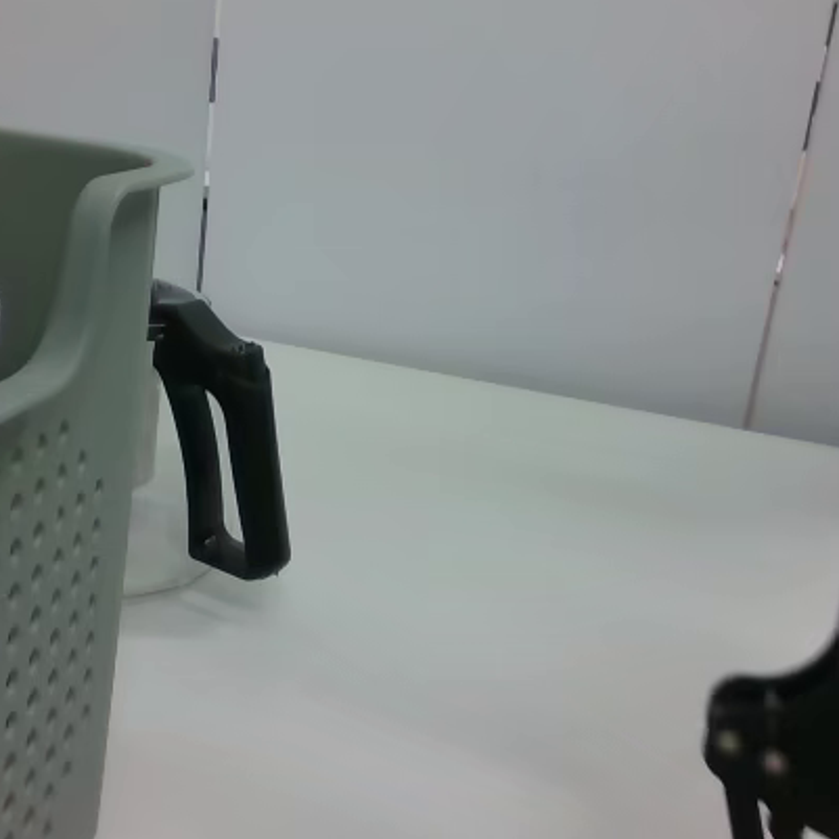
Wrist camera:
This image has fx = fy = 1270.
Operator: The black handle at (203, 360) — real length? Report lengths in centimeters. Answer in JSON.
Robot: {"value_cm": 11.2}
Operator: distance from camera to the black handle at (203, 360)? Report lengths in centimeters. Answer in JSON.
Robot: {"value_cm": 47.5}
